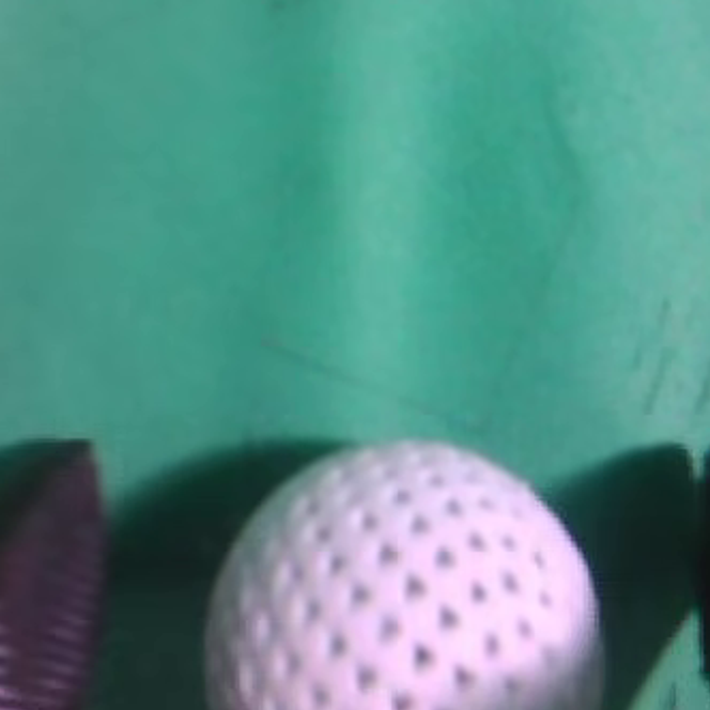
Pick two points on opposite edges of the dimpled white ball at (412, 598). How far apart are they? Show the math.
Physical size ~ 3.9 cm
Opposite edges: (210, 598), (597, 598)
Apparent size = 597 - 210 = 387 px
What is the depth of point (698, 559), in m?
0.118
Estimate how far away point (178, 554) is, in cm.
13.2
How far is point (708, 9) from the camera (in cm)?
13.3
